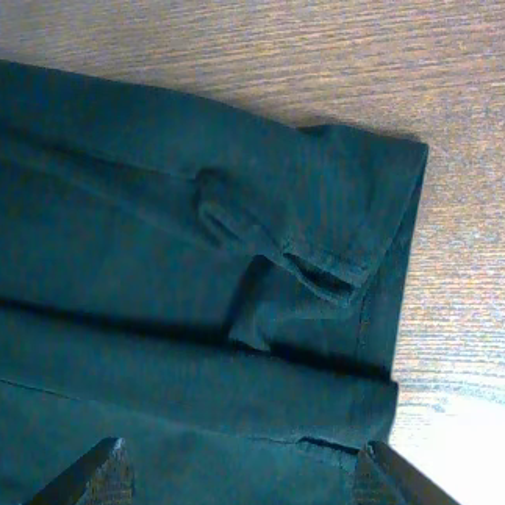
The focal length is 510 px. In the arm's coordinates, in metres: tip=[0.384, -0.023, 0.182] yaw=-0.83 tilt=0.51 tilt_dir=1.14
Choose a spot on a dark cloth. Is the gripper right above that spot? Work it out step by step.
Dark cloth: at (74, 258)
Where the gripper would land: (314, 355)
Error right in the image ≈ -0.148 m
Error up in the image ≈ 0.055 m
Image right, in the arm's axes = (cos(yaw), sin(yaw)) = (cos(-0.83), sin(-0.83)) = (0.675, -0.738)
Image up, in the arm's axes = (-sin(yaw), cos(yaw)) = (0.738, 0.675)
Move = error right · image right + error up · image up = -0.148 · (0.675, -0.738) + 0.055 · (0.738, 0.675) = (-0.059, 0.146) m
Goal = tip + move = (0.384, -0.023) + (-0.059, 0.146) = (0.325, 0.123) m
Length of the move = √((-0.059)² + 0.146²) = 0.157 m
Lined up (within 0.02 m)? 0.157 ≥ 0.02, so no
